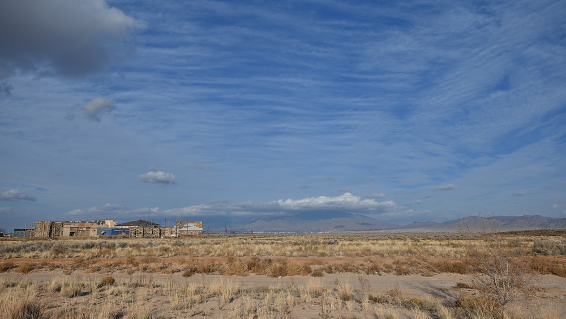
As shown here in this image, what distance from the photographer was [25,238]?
58.8 m

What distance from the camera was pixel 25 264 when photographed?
2034cm

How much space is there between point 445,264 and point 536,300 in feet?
29.5

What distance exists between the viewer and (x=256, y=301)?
35.1 ft

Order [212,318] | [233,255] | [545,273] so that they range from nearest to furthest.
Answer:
[212,318]
[545,273]
[233,255]

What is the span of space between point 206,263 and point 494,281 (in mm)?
17518

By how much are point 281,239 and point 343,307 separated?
47456mm

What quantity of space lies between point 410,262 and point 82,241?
145 feet

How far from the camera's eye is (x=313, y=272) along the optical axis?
731 inches

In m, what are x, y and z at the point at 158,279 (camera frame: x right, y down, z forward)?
(-6.51, 6.23, 16.80)

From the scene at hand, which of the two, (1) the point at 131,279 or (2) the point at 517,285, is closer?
(2) the point at 517,285

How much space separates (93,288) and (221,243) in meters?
28.5

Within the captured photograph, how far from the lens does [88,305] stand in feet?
32.4

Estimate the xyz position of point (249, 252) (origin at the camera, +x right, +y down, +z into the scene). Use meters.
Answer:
(-3.00, 8.32, 28.67)

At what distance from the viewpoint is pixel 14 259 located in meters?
24.4

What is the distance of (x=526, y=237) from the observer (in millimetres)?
48031

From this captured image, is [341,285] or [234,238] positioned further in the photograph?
[234,238]

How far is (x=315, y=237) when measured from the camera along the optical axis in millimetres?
73188

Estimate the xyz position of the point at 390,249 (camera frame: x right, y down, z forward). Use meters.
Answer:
(10.36, 8.64, 31.09)

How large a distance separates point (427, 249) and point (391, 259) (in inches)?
323

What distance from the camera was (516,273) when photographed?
31.0ft

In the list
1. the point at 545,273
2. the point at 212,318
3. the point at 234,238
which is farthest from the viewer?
the point at 234,238
